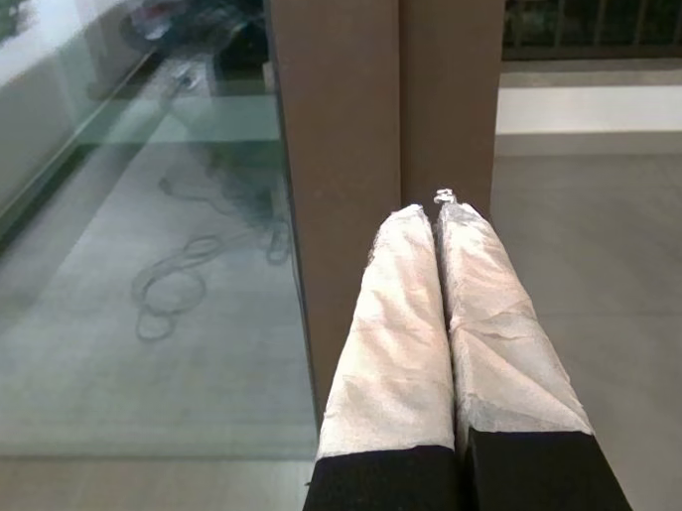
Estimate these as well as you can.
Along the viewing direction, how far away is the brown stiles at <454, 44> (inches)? 17.1 in
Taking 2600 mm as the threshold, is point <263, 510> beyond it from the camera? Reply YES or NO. NO
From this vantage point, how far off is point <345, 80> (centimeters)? 39.2 cm
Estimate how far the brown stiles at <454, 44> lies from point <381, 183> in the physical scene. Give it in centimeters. 10.8 cm
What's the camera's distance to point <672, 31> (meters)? 2.057 m
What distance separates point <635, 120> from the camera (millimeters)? 2036 mm
